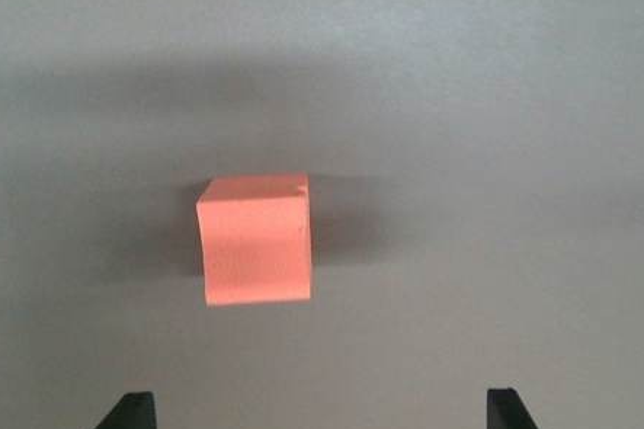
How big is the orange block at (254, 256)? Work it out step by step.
Physical size ~ 7.8 cm
Opposite edges: (251, 176), (257, 303)
Size in the image = sqrt((257 - 251)**2 + (303 - 176)**2) = 127 px
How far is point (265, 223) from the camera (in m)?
0.302
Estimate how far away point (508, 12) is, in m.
0.347
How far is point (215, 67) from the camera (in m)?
0.342
